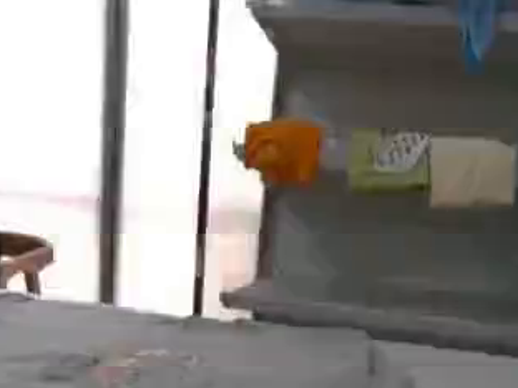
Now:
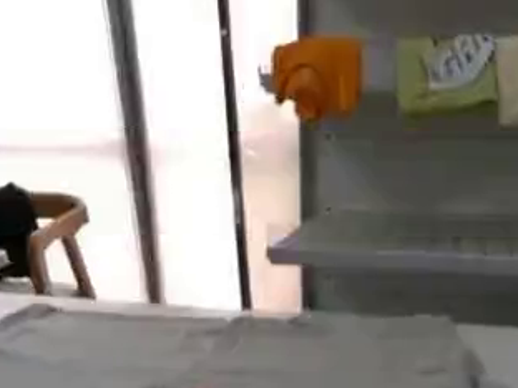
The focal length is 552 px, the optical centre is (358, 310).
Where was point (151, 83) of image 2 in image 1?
[133, 146]
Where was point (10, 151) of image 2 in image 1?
out of view
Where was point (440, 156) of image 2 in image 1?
[383, 233]
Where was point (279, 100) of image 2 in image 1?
[247, 168]
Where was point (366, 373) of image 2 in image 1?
[289, 355]
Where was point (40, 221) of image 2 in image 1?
[4, 257]
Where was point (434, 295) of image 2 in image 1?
hidden
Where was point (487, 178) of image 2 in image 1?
[422, 256]
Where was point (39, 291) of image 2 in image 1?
out of view
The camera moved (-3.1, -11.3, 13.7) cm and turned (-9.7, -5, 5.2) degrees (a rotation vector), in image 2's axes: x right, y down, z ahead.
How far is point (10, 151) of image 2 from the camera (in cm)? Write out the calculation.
Same point in image 1: out of view, so can't triangulate
Depth by eye ≈ 203.6 cm
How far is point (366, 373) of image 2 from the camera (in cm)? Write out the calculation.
Same point in image 1: (289, 355)
Lens distortion: small
With the camera's turn undone = (289, 355) rotated by (9.7, 5, -5.2) degrees = (338, 265)
Parallax in y = 265 - 373 = -108 px
Pixels from centre = 265 - 310 = -45 px
Depth = (focal length × move down - pixels from centre × move ahead) / parallax = (552 × (-11.3) - (-45) × 13.7) / (-108) = (-6237.6 - (-616.5)) / (-108) = -5621.1 / (-108) = 52.0 cm
